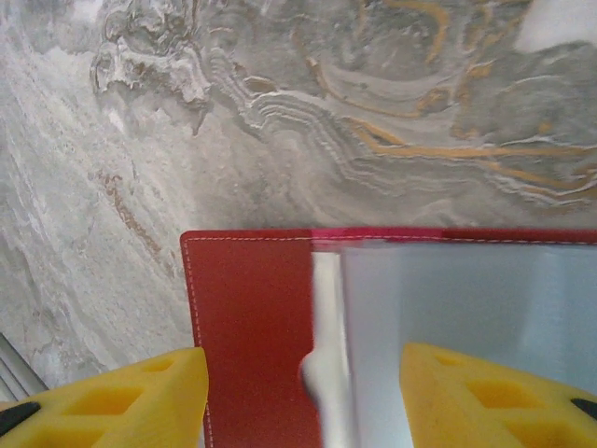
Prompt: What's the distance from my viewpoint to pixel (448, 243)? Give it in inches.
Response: 3.8

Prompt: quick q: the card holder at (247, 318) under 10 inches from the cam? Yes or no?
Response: yes

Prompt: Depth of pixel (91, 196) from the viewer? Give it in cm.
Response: 22.9

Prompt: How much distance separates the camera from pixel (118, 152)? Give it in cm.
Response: 20.3

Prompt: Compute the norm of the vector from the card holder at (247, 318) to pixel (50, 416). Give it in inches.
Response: 3.3

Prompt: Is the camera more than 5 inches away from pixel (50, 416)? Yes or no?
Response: no

